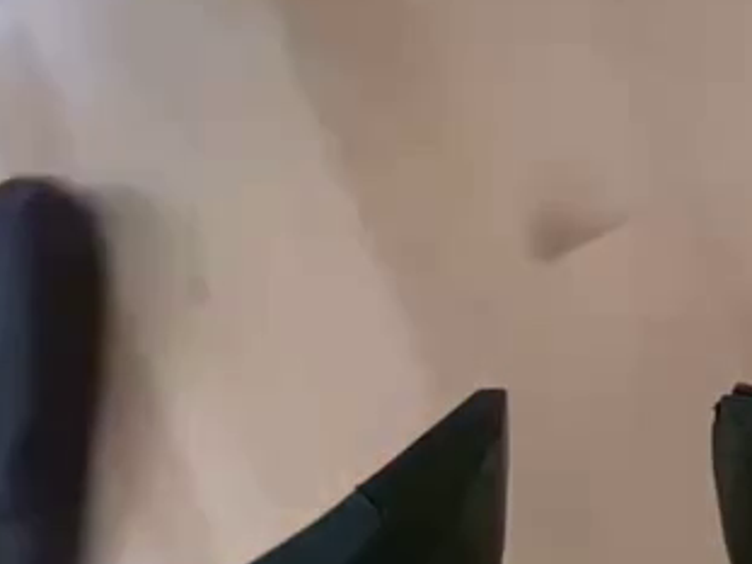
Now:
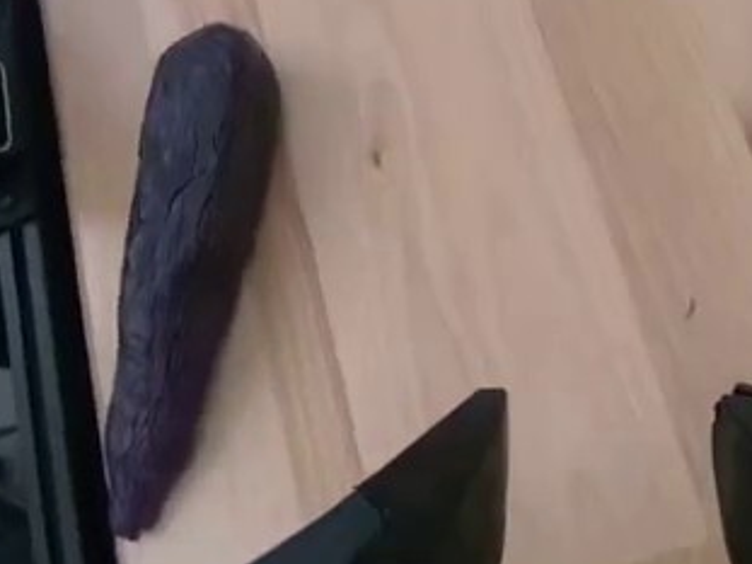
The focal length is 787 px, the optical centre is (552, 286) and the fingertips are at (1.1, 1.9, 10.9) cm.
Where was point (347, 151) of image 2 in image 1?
[170, 288]
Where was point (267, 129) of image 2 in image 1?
[91, 271]
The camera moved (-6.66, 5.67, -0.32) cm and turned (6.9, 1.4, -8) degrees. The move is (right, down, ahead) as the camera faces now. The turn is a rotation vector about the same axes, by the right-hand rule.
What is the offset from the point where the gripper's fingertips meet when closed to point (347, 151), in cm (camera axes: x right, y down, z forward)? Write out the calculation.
In image 1: (170, 288)
Lens distortion: small
Corrected for the turn = (170, 288) rotated by (-6.9, -1.4, 8) degrees = (141, 328)
Shift in x = 141 − 347 = -206 px
Pixels from centre = 141 − 552 = -411 px
Depth = (focal length × move right − pixels from centre × move ahead) ÷ shift = (787 × (-6.66) − (-411) × (-0.32)) ÷ (-206) = (-5241.42 − 131.52) ÷ (-206) = -5372.94 ÷ (-206) = 26.1 cm
Right of the camera = (x − centre x) × depth ÷ focal length = (347 − 552) × 26.1 ÷ 787 = -6.8 cm
Down from the camera = (y − centre y) × depth ÷ focal length = (151 − 286) × 26.1 ÷ 787 = -4.5 cm
From the fingertips = (right, down, depth) − fingertips = (-6.8, -4.5, 26.1) − (1.1, 1.9, 10.9) = (-7.9, -6.4, 15.2) cm
Is that point where the fingertips would close? no
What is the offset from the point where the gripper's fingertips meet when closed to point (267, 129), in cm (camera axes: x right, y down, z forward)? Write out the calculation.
In image 1: (91, 271)
Lens distortion: small
Corrected for the turn = (91, 271) rotated by (-6.9, -1.4, 8) degrees = (65, 300)
Shift in x = 65 − 267 = -202 px
Pixels from centre = 65 − 552 = -487 px
Depth = (focal length × move right − pixels from centre × move ahead) ÷ shift = (787 × (-6.66) − (-487) × (-0.32)) ÷ (-202) = (-5241.42 − 155.84) ÷ (-202) = -5397.26 ÷ (-202) = 26.7 cm
Right of the camera ≈ -9.8 cm
Down from the camera ≈ -5.4 cm
From the fingertips = (right, down, depth) − fingertips = (-9.8, -5.4, 26.7) − (1.1, 1.9, 10.9) = (-10.9, -7.3, 15.8) cm
Is that point where the fingertips would close? no
